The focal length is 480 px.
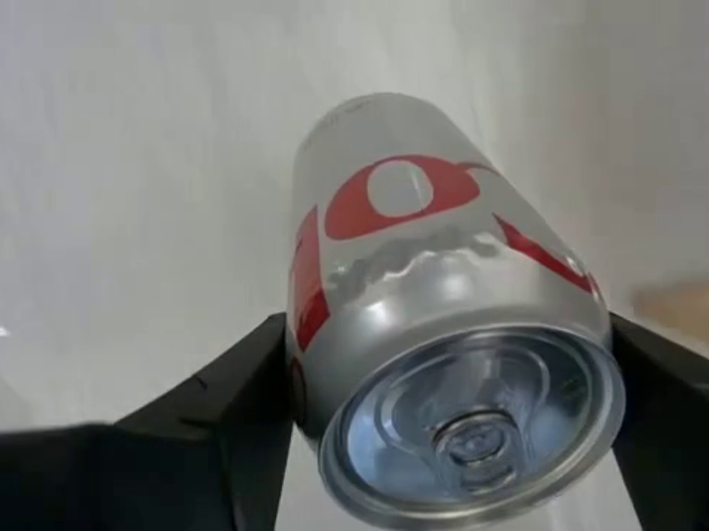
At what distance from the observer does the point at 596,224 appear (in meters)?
0.289

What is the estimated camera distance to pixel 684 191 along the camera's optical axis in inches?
11.27

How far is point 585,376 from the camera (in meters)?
0.081

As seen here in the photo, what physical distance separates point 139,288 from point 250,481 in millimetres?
241

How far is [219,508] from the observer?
7.0 cm

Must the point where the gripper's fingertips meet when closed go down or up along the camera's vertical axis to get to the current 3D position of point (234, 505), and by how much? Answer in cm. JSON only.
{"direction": "down", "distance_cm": 1.8}

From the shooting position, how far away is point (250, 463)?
0.260 feet

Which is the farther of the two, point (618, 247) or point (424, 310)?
point (618, 247)

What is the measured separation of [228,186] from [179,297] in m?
0.072

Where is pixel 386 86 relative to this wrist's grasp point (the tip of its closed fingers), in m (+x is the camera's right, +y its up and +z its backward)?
(-0.001, 0.123, -0.172)

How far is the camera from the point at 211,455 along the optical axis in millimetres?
67

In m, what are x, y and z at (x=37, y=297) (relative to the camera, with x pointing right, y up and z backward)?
(-0.183, -0.018, -0.295)

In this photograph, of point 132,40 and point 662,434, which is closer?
point 662,434

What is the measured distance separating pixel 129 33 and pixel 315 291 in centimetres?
25.9

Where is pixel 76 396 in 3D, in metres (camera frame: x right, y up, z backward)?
(-0.166, -0.078, -0.303)

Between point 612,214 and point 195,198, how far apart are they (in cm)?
25.2

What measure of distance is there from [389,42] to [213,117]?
0.109 metres

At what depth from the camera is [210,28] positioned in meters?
0.275

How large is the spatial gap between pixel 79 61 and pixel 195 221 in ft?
0.348

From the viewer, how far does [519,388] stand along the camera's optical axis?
0.082m

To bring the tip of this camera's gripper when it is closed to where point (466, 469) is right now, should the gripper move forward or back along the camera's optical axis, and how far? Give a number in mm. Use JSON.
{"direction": "back", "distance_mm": 20}

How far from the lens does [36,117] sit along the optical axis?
0.924 ft

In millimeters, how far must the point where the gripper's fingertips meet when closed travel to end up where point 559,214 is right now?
215

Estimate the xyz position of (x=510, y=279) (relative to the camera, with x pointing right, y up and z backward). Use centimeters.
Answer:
(2.5, -0.2, -7.6)

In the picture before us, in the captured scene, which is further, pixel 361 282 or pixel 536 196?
pixel 536 196
